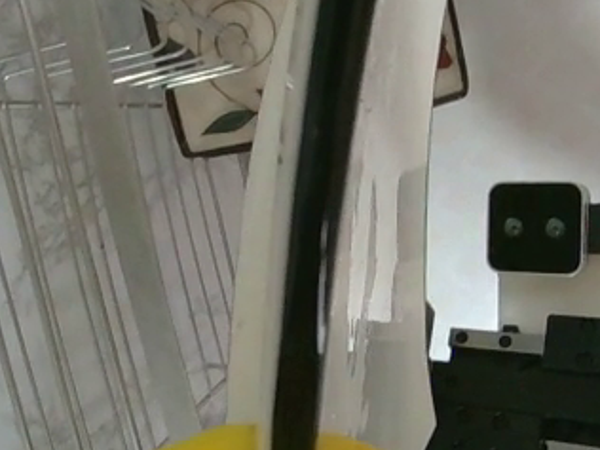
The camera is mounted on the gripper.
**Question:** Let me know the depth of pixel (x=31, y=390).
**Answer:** It's 35.0 centimeters away.

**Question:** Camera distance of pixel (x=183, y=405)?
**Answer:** Close to 25.3 centimeters.

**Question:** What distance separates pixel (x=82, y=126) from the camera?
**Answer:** 44.0 centimeters.

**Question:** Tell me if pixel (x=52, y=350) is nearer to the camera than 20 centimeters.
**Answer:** no

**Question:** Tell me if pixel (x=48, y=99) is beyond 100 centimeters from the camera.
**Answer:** no

